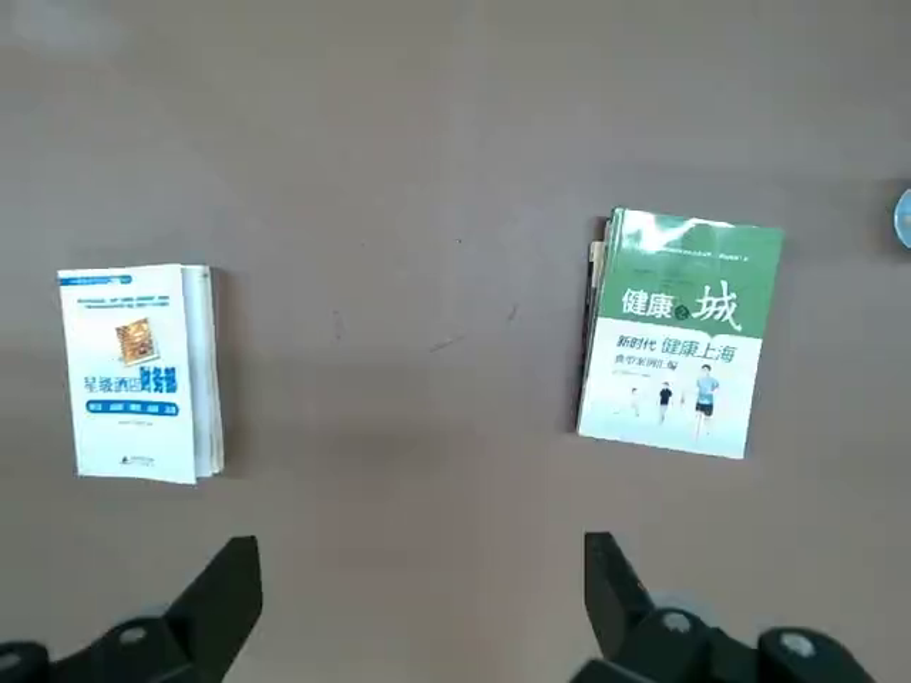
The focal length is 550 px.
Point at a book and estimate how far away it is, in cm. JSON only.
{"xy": [137, 323], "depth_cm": 60.0}
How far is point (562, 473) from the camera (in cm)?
62.8
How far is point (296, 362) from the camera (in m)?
0.632
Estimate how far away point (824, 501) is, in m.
0.615
